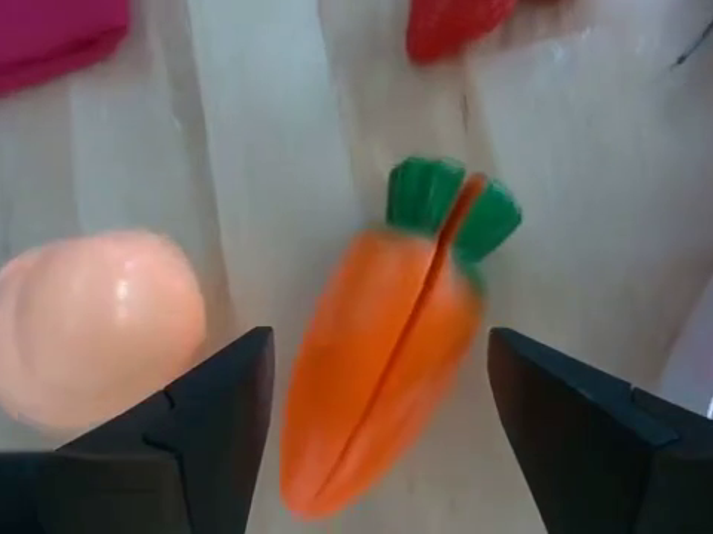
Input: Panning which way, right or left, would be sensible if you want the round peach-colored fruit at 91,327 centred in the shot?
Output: Left.
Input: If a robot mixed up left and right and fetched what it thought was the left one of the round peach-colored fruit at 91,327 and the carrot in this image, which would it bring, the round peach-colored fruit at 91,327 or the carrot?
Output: The carrot.
